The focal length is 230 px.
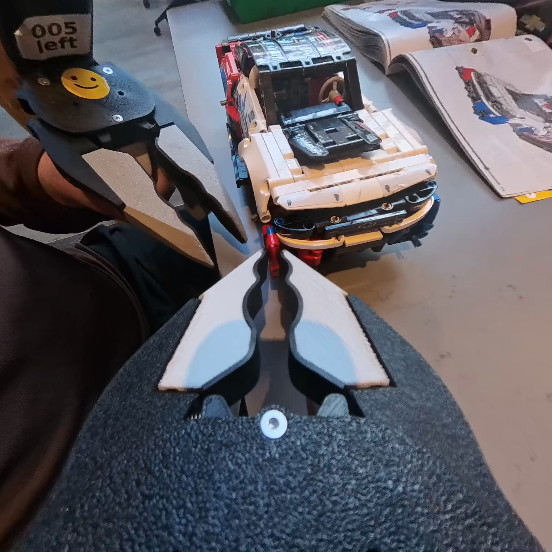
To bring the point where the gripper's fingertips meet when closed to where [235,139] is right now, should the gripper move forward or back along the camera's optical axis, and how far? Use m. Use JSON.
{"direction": "forward", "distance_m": 0.077}

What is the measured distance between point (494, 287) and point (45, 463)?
0.345 meters

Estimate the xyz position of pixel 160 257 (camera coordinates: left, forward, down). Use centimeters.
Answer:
(16.0, 32.3, -2.6)

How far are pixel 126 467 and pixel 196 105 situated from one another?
0.413 m

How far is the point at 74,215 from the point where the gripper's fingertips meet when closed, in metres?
0.215

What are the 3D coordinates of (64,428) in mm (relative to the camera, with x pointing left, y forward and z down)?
(155, 170, 112)

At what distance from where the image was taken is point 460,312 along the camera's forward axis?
16.7cm

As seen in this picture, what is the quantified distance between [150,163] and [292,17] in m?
0.528

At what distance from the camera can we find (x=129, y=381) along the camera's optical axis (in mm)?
64

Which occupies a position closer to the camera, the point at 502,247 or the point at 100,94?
the point at 100,94

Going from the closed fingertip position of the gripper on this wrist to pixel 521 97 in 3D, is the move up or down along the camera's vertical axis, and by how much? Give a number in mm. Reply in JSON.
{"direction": "up", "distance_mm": 194}

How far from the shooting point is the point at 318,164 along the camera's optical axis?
5.89 inches

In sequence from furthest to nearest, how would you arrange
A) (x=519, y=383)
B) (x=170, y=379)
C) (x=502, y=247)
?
(x=502, y=247) → (x=519, y=383) → (x=170, y=379)

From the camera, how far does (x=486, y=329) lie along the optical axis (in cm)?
15.9

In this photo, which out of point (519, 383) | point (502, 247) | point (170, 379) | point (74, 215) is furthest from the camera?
point (74, 215)

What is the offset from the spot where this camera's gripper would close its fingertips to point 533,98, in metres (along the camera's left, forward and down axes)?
(-0.299, 0.116, -0.192)

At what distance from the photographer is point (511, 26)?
1.062ft

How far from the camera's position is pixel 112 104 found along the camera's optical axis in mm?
157

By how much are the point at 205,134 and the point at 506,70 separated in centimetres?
38.9

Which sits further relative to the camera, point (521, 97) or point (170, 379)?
point (521, 97)

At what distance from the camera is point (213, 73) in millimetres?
376

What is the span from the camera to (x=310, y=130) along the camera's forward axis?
0.158 meters

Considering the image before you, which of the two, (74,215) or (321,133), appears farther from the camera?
(74,215)

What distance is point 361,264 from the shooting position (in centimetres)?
19.2

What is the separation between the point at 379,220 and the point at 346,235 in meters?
0.021

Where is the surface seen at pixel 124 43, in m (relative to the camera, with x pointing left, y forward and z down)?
(1.570, 2.402, -2.414)

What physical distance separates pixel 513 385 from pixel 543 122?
0.962ft
